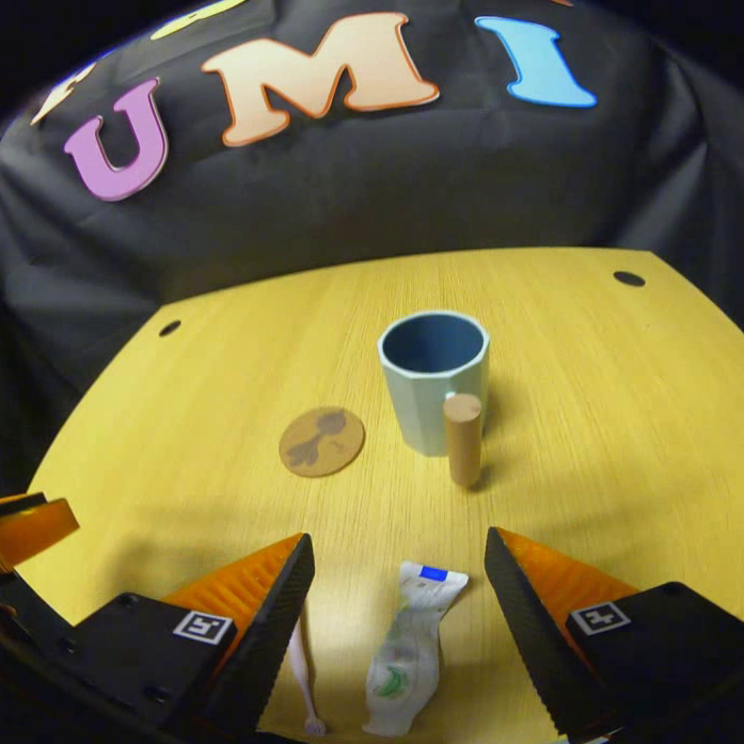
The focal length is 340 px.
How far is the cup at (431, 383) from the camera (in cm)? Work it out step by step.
Actual size: about 6.4 cm
Edge pixels: (386, 383), (485, 383)
Apparent size = 485 - 386 = 99 px
Distance from the camera = focal length * actual size / apparent size = 340 * 6.4 / 99 = 22.0 cm
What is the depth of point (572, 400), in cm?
28.8
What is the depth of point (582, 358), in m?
0.327
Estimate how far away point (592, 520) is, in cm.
20.2
